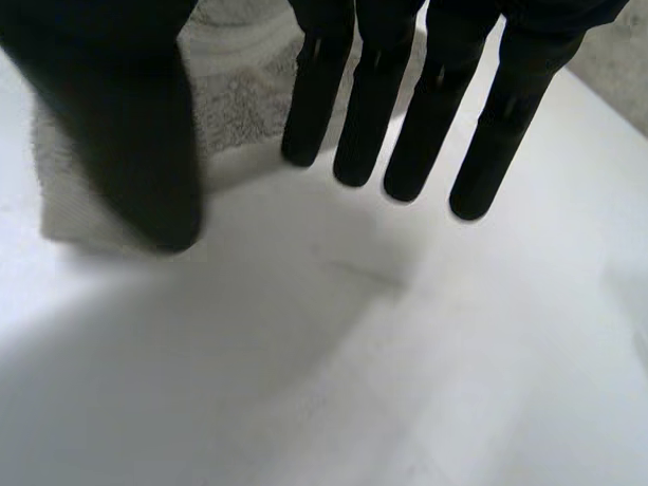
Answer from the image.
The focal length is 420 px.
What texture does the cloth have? Fuzzy and looped
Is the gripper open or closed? Open
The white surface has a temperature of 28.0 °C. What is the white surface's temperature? 28.0 °C
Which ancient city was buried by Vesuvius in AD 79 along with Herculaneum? Pompeii was buried by the eruption of Vesuvius in AD 79.
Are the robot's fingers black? Yes, they are black
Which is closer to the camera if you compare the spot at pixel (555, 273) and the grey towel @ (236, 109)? The nearer one is the grey towel @ (236, 109).
